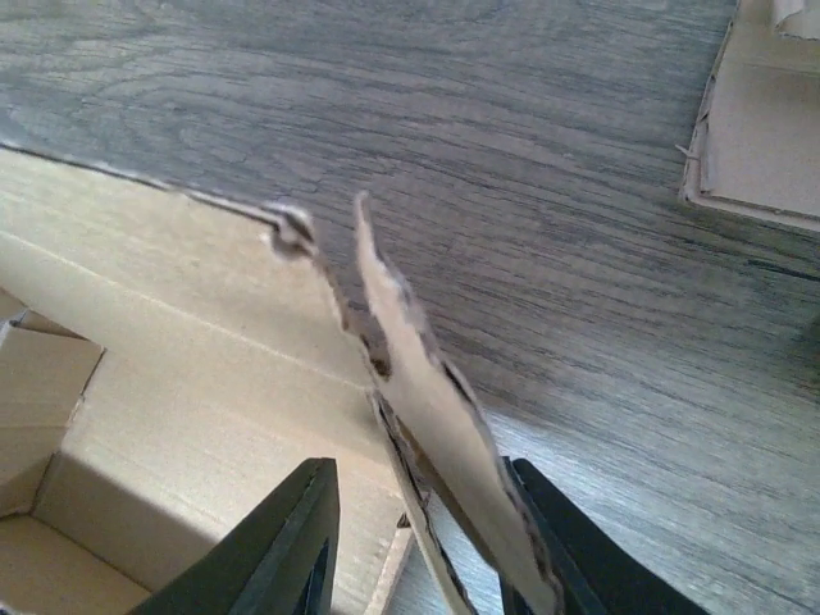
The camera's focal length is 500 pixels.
Test item: indicate whether the box located at 121,383 is located left or right of the gripper. Return JSON. Answer: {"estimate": "left"}
Along the approach direction, how far must the gripper still advance to reach the box located at 121,383, in m? Return JSON. Answer: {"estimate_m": 0.139}
